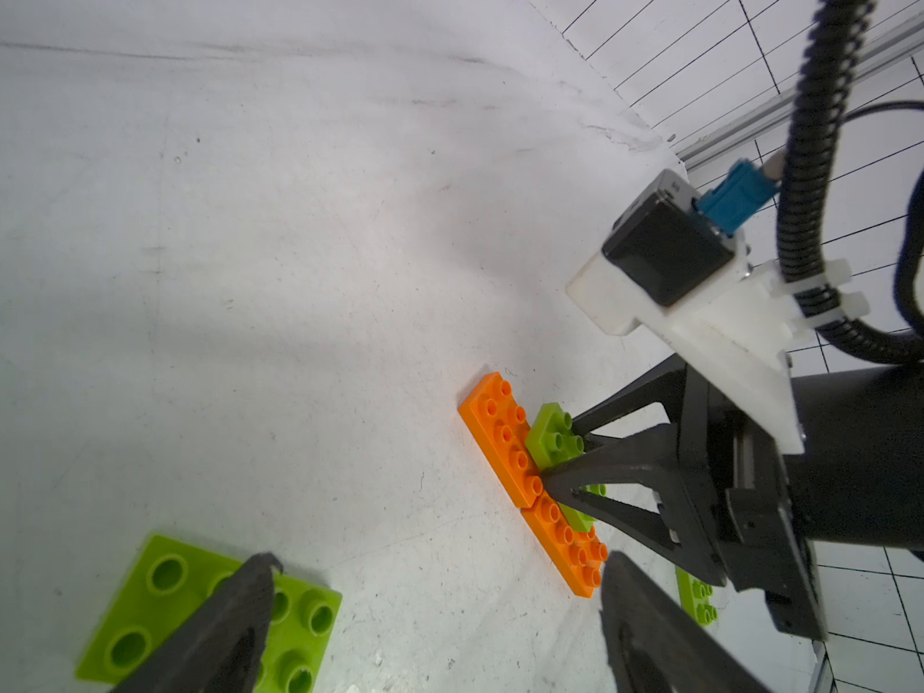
Figure out whether the lime-green lego brick seen at (178, 573) lies left or right of the hand.
=> left
What is the depth gap between the gripper fingertips and the lime-green lego brick seen at (178, 573), along the approach direction only (cm)? Just the number.
=> 0.6
Which vertical way does the arm shift, in its camera's picture, to aim straight at the lime-green lego brick seen at (178, 573)?
=> down
